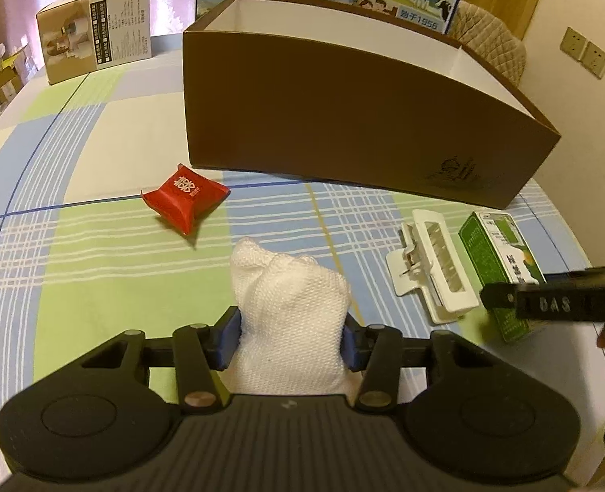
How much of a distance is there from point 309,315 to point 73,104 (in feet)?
1.283

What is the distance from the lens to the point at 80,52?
0.280 meters

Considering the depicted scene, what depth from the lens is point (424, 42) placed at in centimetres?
33.5

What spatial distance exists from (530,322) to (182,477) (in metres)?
0.204

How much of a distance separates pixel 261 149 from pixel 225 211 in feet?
0.182

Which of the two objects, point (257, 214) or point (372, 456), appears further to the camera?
point (257, 214)

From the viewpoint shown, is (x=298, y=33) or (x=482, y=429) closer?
(x=482, y=429)

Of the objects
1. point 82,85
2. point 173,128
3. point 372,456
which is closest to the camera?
point 372,456

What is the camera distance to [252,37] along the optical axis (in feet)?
0.486

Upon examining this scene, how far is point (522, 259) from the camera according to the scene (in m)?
0.202

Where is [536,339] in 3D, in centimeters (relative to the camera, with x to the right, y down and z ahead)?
(20.9, 8.3, 19.6)

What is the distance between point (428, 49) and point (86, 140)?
46.0 centimetres

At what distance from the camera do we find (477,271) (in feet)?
0.738

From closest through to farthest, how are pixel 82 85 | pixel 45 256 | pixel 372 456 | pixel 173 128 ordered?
pixel 372 456, pixel 45 256, pixel 173 128, pixel 82 85

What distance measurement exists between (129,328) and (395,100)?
23.0 cm

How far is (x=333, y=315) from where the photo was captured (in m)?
0.122

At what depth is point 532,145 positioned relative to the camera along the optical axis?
0.682ft

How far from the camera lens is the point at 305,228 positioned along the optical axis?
0.725 ft

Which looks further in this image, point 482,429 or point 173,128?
point 173,128

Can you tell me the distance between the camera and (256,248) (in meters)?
0.142

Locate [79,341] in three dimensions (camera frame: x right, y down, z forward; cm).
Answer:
(-13.5, 5.9, 13.8)

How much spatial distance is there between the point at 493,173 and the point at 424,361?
9.23 inches

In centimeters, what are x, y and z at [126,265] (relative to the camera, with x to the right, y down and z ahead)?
(-11.7, 1.3, 17.5)
